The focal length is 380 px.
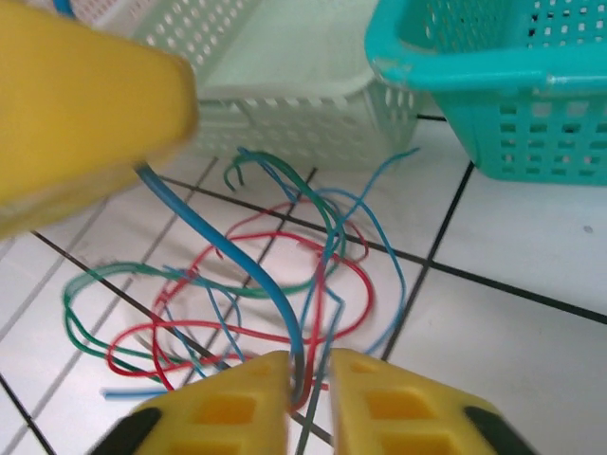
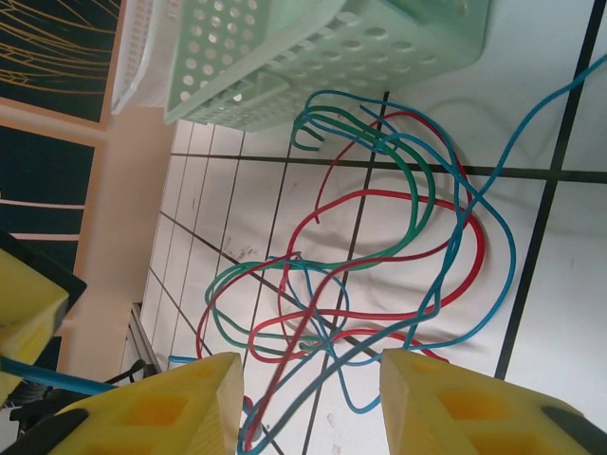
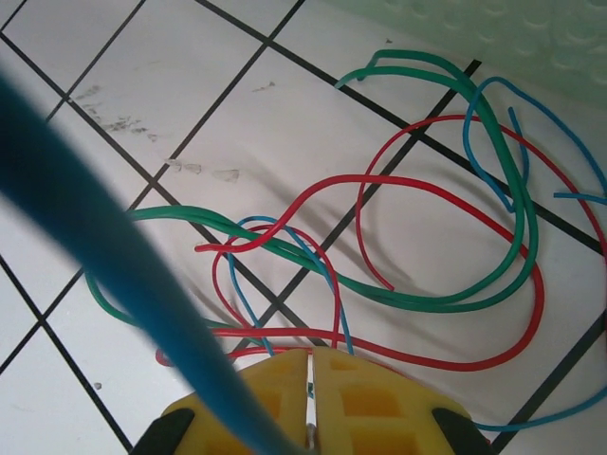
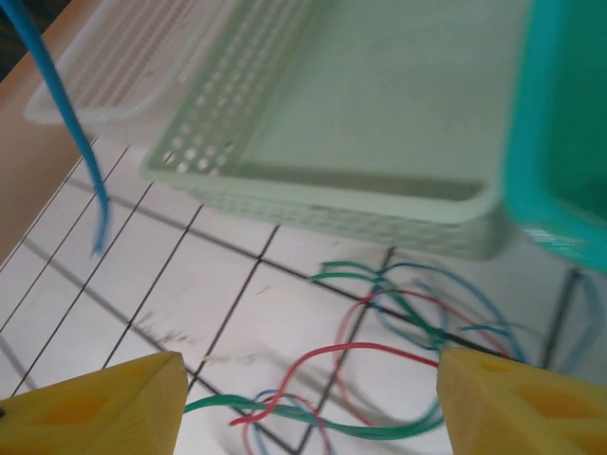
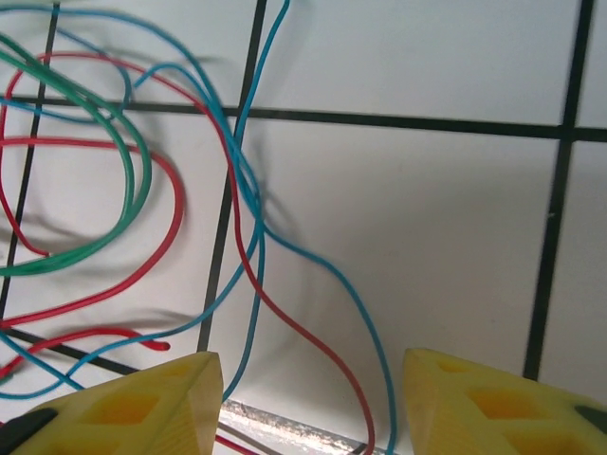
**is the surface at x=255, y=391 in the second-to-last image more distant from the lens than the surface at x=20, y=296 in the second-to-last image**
no

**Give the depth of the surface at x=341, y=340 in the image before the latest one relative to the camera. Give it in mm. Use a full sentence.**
Seen from the camera, the surface at x=341, y=340 in the image before the latest one lies at a depth of 239 mm.

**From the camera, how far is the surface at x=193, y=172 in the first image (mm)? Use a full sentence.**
The picture puts the surface at x=193, y=172 in the first image at a depth of 322 mm.

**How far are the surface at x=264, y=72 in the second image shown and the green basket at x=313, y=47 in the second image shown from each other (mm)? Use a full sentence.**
The straight-line distance between the surface at x=264, y=72 in the second image shown and the green basket at x=313, y=47 in the second image shown is 38 mm.

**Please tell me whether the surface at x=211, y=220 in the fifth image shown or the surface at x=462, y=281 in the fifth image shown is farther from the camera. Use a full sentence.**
When the surface at x=211, y=220 in the fifth image shown and the surface at x=462, y=281 in the fifth image shown are compared by camera distance, the farther is the surface at x=211, y=220 in the fifth image shown.

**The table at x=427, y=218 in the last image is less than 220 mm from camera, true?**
yes

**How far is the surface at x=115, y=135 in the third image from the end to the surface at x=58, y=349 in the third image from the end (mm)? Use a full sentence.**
The distance separating the surface at x=115, y=135 in the third image from the end and the surface at x=58, y=349 in the third image from the end is roughly 125 mm.

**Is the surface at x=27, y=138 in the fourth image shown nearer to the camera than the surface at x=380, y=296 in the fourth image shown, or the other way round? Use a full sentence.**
Checking the surface at x=380, y=296 in the fourth image shown against the surface at x=27, y=138 in the fourth image shown, the one with less depth is the surface at x=380, y=296 in the fourth image shown.

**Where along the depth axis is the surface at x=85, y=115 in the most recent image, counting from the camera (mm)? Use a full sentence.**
The camera is separated from the surface at x=85, y=115 in the most recent image by 153 mm.

